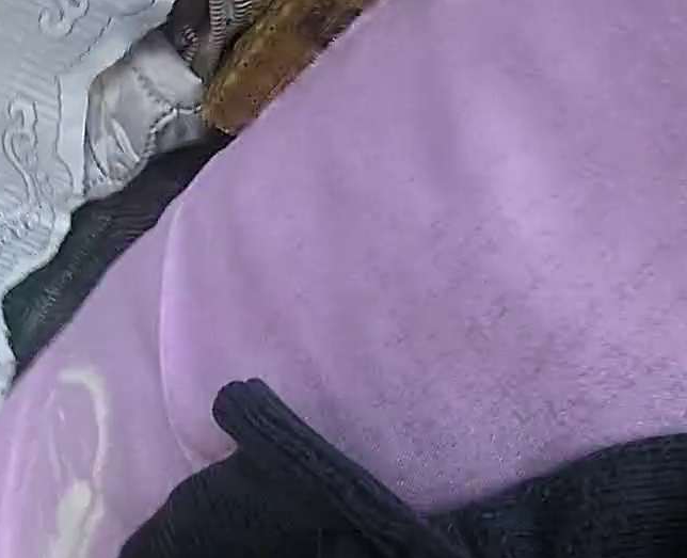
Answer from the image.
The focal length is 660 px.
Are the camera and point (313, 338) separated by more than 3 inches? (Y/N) Y.
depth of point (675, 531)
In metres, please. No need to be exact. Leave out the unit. 0.07
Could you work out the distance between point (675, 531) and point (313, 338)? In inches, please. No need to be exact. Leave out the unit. 3
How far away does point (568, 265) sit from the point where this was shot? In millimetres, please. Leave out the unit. 92
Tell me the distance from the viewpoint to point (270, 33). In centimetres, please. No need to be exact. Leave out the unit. 33
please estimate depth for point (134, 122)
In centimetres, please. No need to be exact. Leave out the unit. 39
